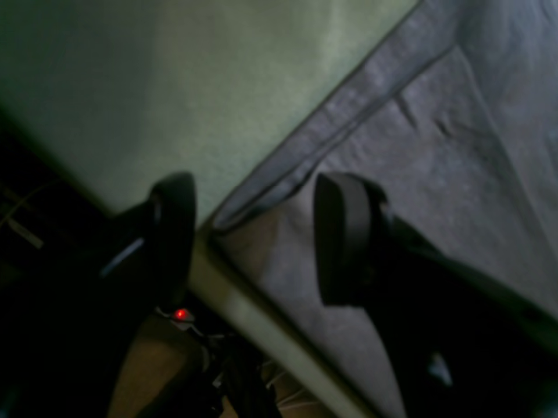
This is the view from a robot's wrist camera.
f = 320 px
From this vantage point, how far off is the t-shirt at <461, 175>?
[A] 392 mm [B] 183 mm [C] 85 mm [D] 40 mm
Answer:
[B] 183 mm
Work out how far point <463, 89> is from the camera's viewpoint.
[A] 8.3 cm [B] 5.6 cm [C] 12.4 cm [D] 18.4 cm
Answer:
[D] 18.4 cm
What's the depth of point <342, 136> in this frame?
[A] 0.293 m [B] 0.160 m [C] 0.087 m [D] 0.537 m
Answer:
[B] 0.160 m
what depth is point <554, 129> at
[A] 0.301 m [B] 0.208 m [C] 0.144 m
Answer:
[B] 0.208 m
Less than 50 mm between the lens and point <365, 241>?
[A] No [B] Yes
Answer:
[A] No
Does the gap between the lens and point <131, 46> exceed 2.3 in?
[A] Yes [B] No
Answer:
[A] Yes
